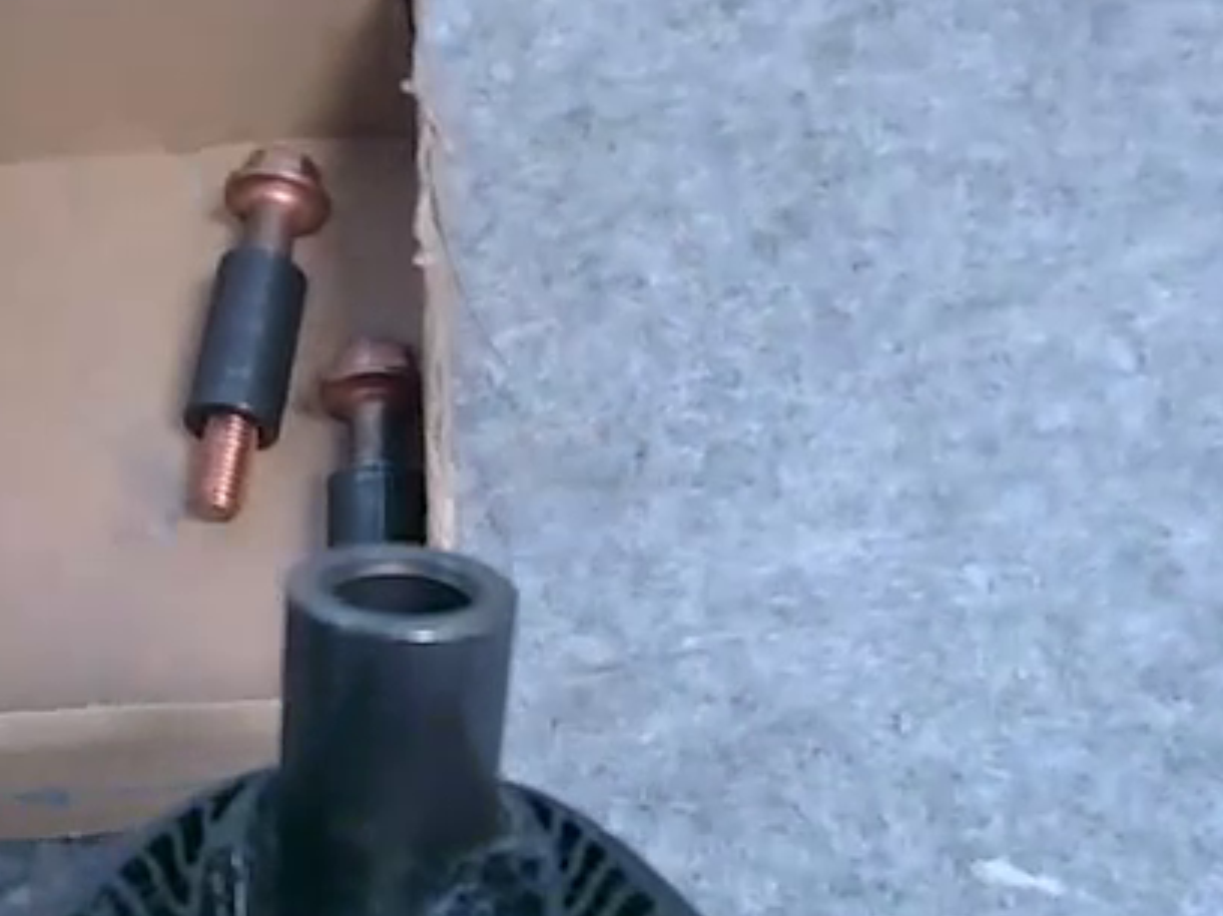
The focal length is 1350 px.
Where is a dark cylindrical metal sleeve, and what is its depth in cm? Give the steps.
Location: (386, 806)
Edges: (281, 773), (497, 785)
Size in the image = sqrt((497 - 281)^2 + (785 - 773)^2) = 216 px
Real size ≈ 1.8 cm
Distance = focal length * real size / size in the image = 1350 * 1.8 / 216 = 11.2 cm
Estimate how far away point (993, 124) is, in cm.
26.8
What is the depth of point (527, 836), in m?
0.12
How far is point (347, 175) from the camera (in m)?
0.28
